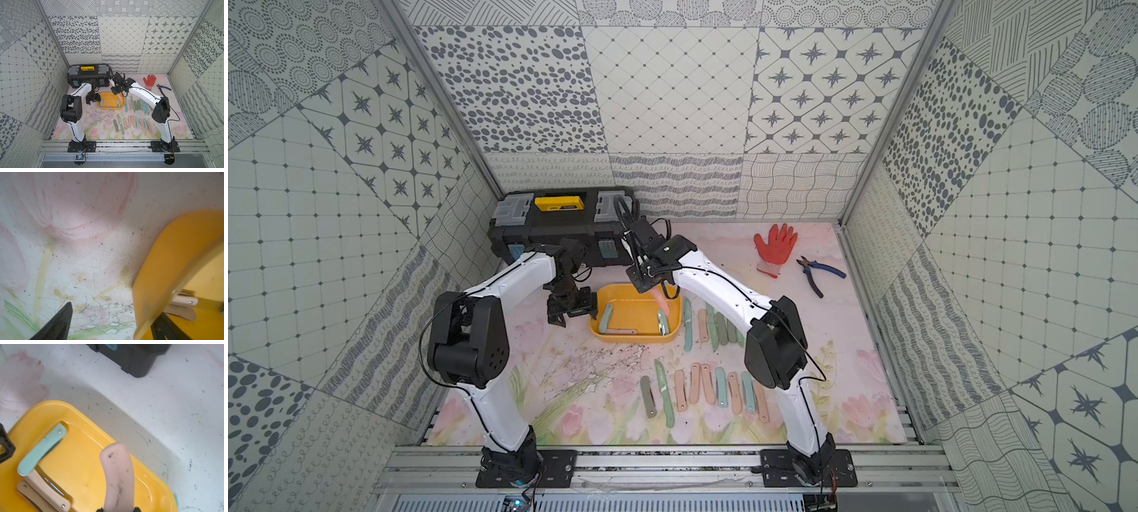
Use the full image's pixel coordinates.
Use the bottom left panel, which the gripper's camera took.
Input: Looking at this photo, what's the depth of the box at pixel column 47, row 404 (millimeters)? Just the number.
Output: 205
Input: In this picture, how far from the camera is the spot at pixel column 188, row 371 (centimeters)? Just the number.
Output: 28.1
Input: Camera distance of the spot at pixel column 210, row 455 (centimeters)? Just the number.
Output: 25.7
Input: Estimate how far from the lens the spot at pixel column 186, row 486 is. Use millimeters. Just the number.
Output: 249
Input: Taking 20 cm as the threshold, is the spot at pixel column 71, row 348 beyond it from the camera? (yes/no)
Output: Yes
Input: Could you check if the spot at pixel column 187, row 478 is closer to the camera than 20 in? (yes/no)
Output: Yes
